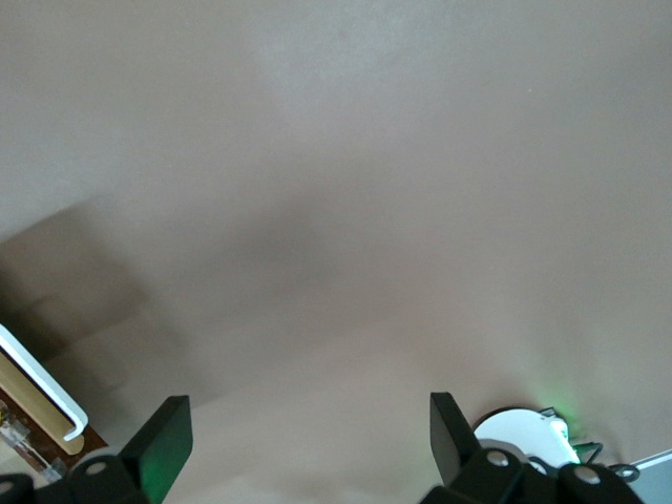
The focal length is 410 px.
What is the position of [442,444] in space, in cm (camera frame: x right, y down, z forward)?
(3.5, 6.4, 13.5)

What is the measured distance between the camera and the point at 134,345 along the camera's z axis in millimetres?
605

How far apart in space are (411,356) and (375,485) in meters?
0.276

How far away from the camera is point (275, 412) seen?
2.152ft

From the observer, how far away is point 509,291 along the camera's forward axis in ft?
1.950

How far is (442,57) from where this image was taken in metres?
0.482

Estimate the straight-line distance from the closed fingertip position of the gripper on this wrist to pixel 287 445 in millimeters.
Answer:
586

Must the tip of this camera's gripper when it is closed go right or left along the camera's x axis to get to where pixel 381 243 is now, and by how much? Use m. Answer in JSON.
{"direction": "right", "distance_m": 0.070}

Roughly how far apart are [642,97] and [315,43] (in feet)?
1.352

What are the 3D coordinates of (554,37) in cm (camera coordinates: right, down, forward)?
(25.7, -25.7, 47.8)

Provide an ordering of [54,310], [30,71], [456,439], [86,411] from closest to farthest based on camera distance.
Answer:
[456,439]
[30,71]
[54,310]
[86,411]

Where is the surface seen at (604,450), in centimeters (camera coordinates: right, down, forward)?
(46.8, 34.8, 71.0)

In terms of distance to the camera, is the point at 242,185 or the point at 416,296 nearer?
the point at 242,185

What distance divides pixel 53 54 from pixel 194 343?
1.342 ft

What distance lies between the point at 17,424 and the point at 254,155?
0.397 metres

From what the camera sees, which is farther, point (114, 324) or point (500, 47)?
point (114, 324)

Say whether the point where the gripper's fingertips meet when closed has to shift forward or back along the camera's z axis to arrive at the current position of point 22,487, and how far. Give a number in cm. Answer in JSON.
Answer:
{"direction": "back", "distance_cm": 6.8}

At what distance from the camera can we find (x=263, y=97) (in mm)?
491

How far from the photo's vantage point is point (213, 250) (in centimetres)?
55.7

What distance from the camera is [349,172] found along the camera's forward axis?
1.726 feet

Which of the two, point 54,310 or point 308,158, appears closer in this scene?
point 308,158

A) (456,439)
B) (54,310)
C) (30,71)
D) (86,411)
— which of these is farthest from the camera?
(86,411)

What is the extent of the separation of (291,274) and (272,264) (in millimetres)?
30

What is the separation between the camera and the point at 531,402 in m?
0.668

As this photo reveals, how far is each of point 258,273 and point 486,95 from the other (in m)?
0.377

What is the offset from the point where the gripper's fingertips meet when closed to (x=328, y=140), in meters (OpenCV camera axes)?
(-0.002, -0.202, 0.347)

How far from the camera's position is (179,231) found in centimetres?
54.5
